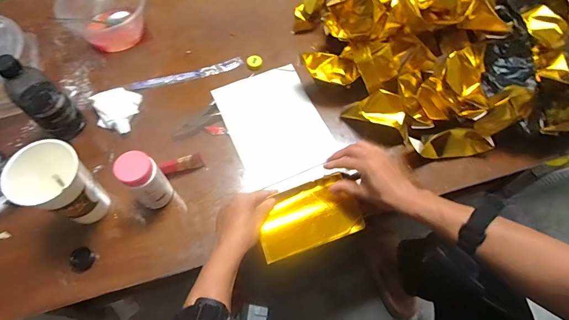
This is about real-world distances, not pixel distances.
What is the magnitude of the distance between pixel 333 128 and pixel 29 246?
51.3 centimetres

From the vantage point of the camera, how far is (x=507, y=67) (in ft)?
1.945

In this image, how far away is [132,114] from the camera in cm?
61.0

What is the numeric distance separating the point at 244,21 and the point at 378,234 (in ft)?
1.974

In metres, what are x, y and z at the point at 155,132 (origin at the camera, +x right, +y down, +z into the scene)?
(-0.227, -0.049, 0.594)

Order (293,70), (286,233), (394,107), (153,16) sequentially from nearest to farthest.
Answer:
(286,233)
(394,107)
(293,70)
(153,16)

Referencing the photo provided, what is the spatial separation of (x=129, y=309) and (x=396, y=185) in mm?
773

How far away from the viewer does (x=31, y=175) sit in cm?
41.0

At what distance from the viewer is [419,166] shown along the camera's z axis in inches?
22.66

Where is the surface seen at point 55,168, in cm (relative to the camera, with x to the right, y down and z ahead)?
(-28.3, 1.1, 41.7)

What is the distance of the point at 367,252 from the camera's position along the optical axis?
0.897m

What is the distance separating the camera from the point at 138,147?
579mm

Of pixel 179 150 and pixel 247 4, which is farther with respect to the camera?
pixel 247 4

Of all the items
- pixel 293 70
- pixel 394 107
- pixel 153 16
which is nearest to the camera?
pixel 394 107

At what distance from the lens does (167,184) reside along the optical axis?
20.61 inches

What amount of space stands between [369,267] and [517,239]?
56.1cm

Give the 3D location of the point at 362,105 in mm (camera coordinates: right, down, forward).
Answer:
(136, -95, 589)

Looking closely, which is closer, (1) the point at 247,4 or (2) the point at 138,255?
(2) the point at 138,255

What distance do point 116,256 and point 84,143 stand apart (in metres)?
0.222

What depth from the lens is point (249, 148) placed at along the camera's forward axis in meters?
0.588

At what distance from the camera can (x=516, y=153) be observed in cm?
58.3

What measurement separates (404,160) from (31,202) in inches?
21.10
